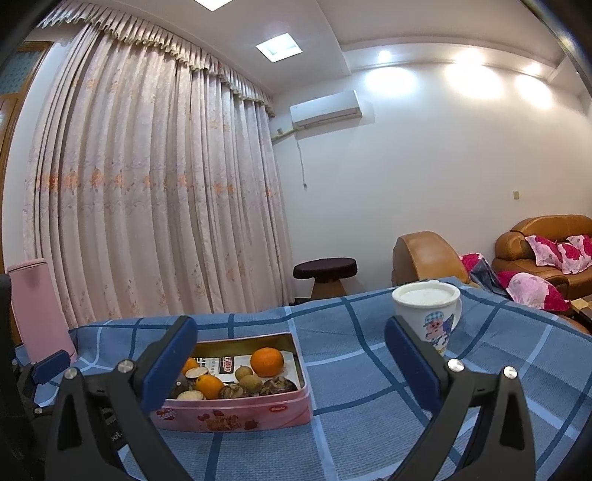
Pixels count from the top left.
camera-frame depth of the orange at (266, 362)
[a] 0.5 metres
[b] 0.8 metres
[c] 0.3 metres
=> c
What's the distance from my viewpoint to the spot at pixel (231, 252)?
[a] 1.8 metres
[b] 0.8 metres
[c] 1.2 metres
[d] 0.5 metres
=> a
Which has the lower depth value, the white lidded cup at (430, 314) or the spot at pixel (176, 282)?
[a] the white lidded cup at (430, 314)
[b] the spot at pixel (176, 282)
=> a
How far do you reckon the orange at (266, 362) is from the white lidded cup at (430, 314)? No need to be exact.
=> 0.2 metres
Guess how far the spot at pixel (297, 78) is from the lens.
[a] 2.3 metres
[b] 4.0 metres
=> a
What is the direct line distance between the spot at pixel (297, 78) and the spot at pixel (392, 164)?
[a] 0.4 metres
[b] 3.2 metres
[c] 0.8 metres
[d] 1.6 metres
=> d
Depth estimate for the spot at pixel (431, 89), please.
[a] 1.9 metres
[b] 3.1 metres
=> a
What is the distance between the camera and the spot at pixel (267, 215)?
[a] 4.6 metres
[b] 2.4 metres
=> b
